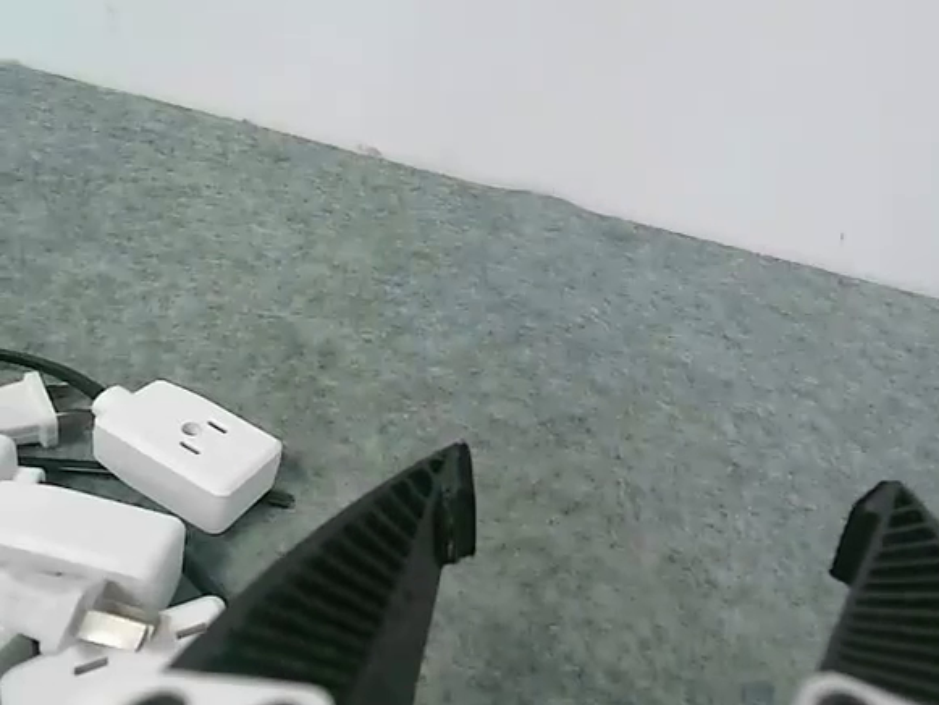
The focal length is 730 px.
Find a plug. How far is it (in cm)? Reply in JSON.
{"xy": [167, 440], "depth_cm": 20.7}
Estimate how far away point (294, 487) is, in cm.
23.4
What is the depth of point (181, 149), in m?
0.34
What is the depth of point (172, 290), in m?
0.28
